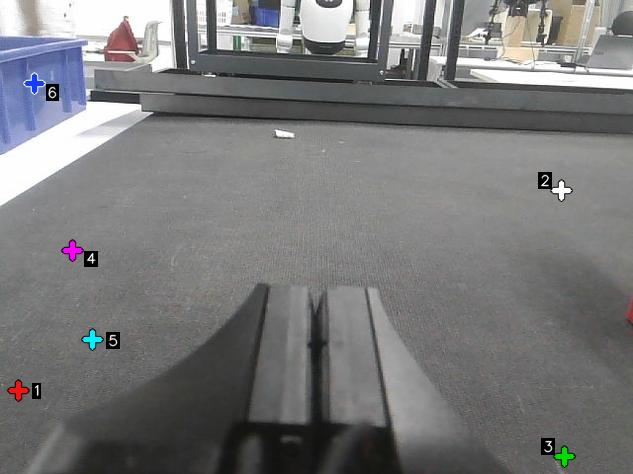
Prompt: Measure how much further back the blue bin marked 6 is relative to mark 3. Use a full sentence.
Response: The offset in depth of the blue bin marked 6 relative to mark 3 is 64.6 cm.

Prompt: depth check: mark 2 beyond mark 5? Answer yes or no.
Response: yes

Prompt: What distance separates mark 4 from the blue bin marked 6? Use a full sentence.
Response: The real-world distance between mark 4 and the blue bin marked 6 is approximately 60.5 cm.

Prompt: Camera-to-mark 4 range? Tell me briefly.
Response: The camera is separated from mark 4 by 44.6 cm.

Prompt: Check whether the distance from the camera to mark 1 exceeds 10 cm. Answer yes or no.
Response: yes

